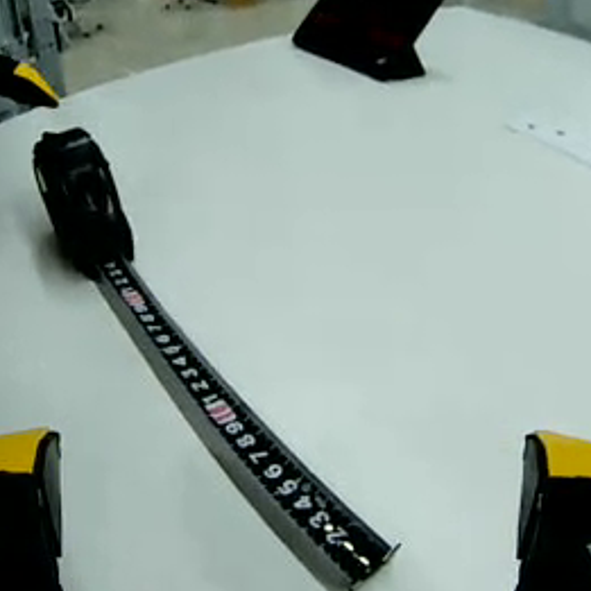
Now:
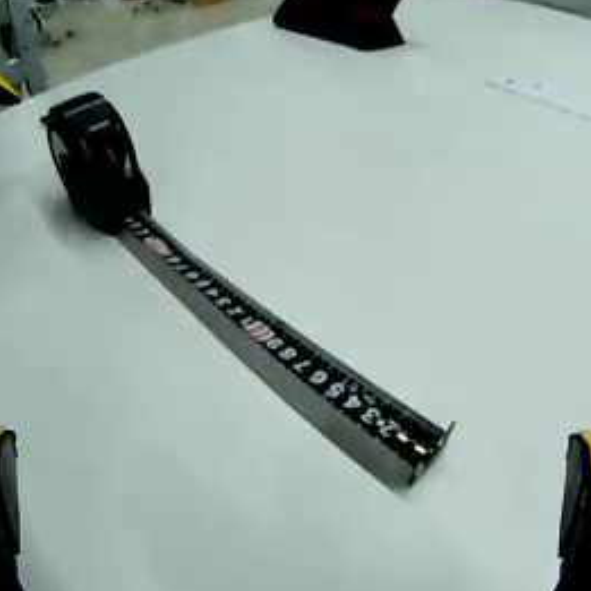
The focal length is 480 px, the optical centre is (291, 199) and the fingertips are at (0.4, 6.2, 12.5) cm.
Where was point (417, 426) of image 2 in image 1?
[365, 538]
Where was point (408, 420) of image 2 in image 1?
[357, 529]
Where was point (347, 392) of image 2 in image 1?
[299, 491]
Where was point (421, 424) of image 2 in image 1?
[369, 536]
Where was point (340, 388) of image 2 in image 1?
[293, 485]
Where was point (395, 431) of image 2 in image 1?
[342, 538]
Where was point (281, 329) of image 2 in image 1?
[244, 412]
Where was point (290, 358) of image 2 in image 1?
[248, 447]
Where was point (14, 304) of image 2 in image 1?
out of view
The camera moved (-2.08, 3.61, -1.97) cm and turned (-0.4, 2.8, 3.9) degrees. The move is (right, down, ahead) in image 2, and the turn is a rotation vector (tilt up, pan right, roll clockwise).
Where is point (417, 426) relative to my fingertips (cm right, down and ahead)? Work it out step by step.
Same point in image 1: (365, 538)
Lens distortion: too large to triangulate
Depth ≈ 17.3 cm
Right of the camera ≈ 5.1 cm
Down from the camera ≈ 9.1 cm
From the fingertips = (right, down, depth) − fingertips = (5.1, 9.1, 17.3) − (0.4, 6.2, 12.5) = (4.7, 2.9, 4.8) cm
Between the fingers? no
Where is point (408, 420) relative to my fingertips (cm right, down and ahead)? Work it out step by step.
Same point in image 1: (357, 529)
Lens distortion: too large to triangulate
Depth ≈ 17.6 cm
Right of the camera ≈ 4.7 cm
Down from the camera ≈ 8.9 cm
From the fingertips = (right, down, depth) − fingertips = (4.7, 8.9, 17.6) − (0.4, 6.2, 12.5) = (4.3, 2.7, 5.1) cm
Between the fingers? no
